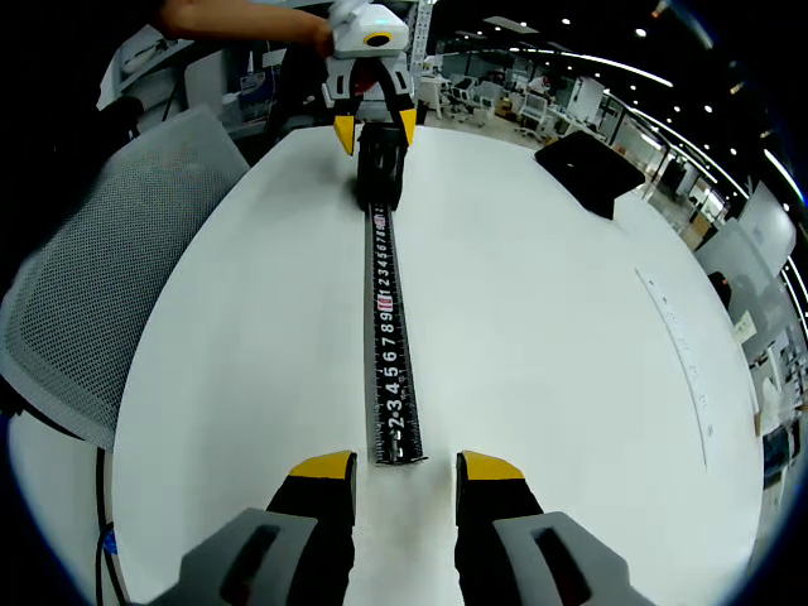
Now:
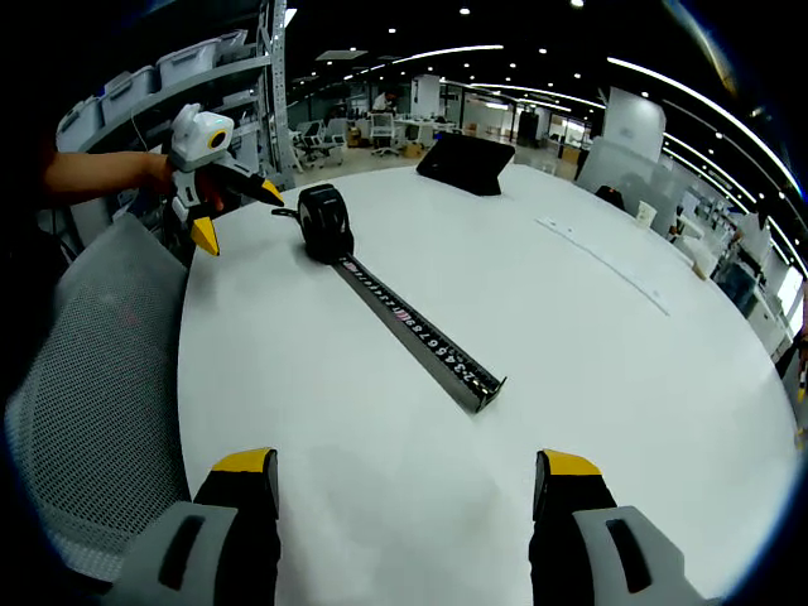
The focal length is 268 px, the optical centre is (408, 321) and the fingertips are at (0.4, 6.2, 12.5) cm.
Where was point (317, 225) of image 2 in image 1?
[370, 162]
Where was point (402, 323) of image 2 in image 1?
[374, 313]
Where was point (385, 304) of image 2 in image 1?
[377, 281]
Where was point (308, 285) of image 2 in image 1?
[331, 224]
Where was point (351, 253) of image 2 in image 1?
[393, 207]
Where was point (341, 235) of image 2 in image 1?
[391, 182]
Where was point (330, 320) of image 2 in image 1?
[319, 270]
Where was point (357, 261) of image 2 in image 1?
[391, 219]
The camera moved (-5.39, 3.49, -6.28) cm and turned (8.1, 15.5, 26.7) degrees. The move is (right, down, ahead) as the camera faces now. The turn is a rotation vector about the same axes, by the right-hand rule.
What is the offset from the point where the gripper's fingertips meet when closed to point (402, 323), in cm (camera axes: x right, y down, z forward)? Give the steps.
In image 1: (374, 313)
Lens distortion: small
With the camera's turn undone = (374, 313) rotated by (-8.1, -15.5, -26.7) degrees = (307, 386)
Parallax in x = 307 - 402 = -95 px
Pixels from centre = 307 - 408 = -101 px
Depth = (focal length * move right - pixels from centre * move ahead) / parallax = (268 * (-5.39) - (-101) * (-6.28)) / (-95) = (-1444.52 - 634.28) / (-95) = -2078.8 / (-95) = 21.9 cm
Right of the camera = (x - centre x) * depth / focal length = (402 - 408) * 21.9 / 268 = -0.5 cm
Down from the camera = (y - centre y) * depth / focal length = (323 - 321) * 21.9 / 268 = 0.2 cm
From the fingertips = (right, down, depth) - fingertips = (-0.5, 0.2, 21.9) - (0.4, 6.2, 12.5) = (-0.9, -6.0, 9.4) cm
Between the fingers? no
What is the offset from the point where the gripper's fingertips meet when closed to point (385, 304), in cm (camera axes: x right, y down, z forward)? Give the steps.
In image 1: (377, 281)
Lens distortion: small
With the camera's turn undone = (377, 281) rotated by (-8.1, -15.5, -26.7) degrees = (295, 353)
Parallax in x = 295 - 385 = -90 px
Pixels from centre = 295 - 408 = -113 px
Depth = (focal length * move right - pixels from centre * move ahead) / parallax = (268 * (-5.39) - (-113) * (-6.28)) / (-90) = (-1444.52 - 709.64) / (-90) = -2154.16 / (-90) = 23.9 cm
Right of the camera = (x - centre x) * depth / focal length = (385 - 408) * 23.9 / 268 = -2.1 cm
Down from the camera = (y - centre y) * depth / focal length = (304 - 321) * 23.9 / 268 = -1.5 cm
From the fingertips = (right, down, depth) - fingertips = (-2.1, -1.5, 23.9) - (0.4, 6.2, 12.5) = (-2.5, -7.7, 11.4) cm
Between the fingers? no
